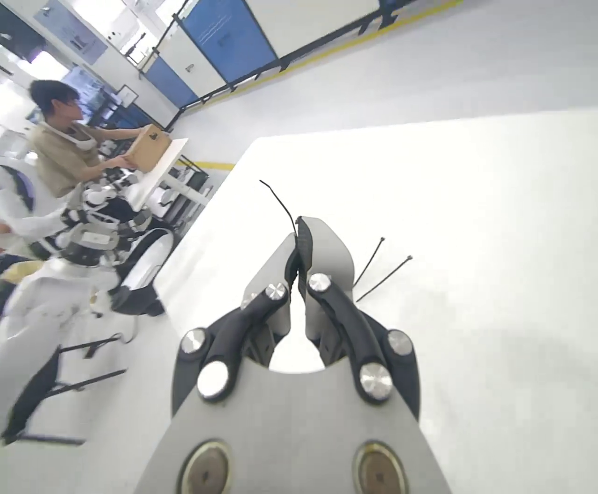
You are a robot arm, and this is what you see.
Question: What depth would a depth sensor at the camera report for the white worktop near (467, 187), in centimetres? Number only.
Answer: 27.8

Question: Find which of the point at (454, 389) and the point at (373, 119) lies farther from the camera.
Answer: point at (373, 119)

Question: Need depth of the point at (448, 116) from the camera. [centimetres] Number only.
Answer: 108.0

Question: Which is the more distant of the point at (478, 397) and the point at (286, 71)?
Answer: point at (286, 71)

